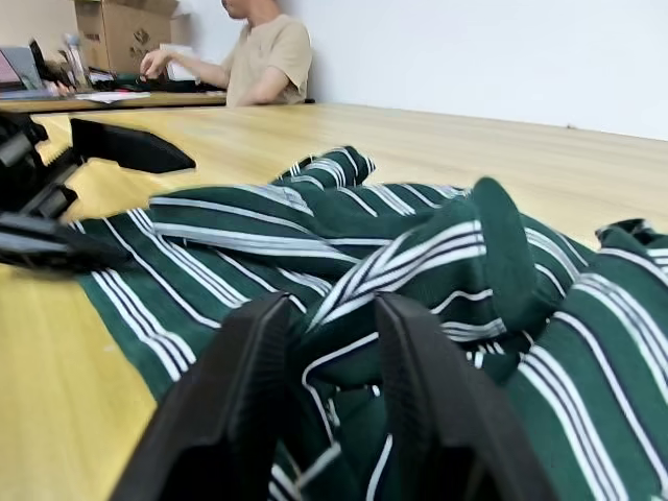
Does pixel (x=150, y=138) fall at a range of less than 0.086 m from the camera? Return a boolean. false
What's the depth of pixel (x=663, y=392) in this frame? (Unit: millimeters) 88 mm
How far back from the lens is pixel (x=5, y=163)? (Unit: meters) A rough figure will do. 0.16 m
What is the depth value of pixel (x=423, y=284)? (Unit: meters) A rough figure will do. 0.11 m
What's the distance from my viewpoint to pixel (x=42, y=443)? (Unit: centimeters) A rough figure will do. 10 cm
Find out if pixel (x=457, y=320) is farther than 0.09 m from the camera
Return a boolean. true
